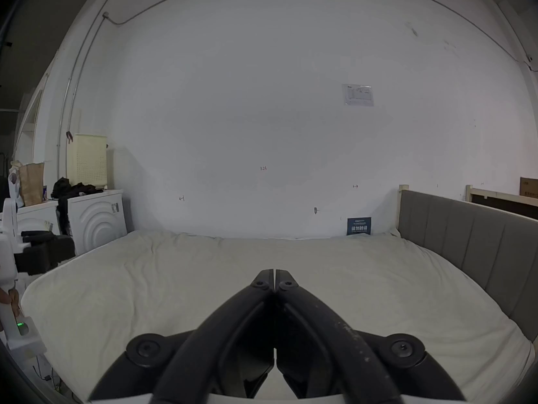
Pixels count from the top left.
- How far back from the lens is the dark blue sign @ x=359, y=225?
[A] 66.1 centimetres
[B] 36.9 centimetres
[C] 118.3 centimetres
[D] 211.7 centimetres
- [C]
